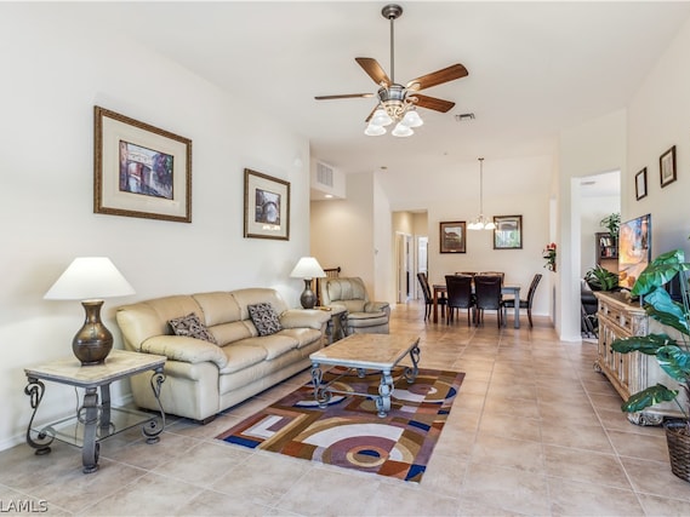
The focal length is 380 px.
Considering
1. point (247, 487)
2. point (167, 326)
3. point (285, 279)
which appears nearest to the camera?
point (247, 487)

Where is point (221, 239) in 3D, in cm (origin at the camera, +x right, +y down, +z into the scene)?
(-138, -22, 432)

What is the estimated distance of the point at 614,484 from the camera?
6.88 ft

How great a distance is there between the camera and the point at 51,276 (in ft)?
9.01

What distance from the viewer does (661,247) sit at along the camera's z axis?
3.63m

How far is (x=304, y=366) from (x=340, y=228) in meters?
4.76

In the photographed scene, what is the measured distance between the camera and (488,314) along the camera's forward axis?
8.71 m

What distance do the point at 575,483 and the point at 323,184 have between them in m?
6.23

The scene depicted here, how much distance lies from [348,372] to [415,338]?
0.85 m

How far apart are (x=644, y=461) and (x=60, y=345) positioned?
13.1ft

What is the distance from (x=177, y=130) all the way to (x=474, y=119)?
3714mm

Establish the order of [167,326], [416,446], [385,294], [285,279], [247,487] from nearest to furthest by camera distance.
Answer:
1. [247,487]
2. [416,446]
3. [167,326]
4. [285,279]
5. [385,294]

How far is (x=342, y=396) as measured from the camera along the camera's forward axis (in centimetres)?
350

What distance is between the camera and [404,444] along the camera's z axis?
8.44 ft

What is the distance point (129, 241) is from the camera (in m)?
3.30

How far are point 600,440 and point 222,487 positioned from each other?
248 cm

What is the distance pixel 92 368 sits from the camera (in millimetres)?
2450

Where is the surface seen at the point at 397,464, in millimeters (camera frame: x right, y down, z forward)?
(316, 1244, 2317)

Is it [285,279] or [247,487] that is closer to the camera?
[247,487]

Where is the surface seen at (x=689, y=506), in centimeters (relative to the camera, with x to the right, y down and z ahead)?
(172, 124, 190)

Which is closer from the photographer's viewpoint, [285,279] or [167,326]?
[167,326]

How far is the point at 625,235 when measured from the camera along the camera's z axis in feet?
12.7

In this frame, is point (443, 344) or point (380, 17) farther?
point (443, 344)
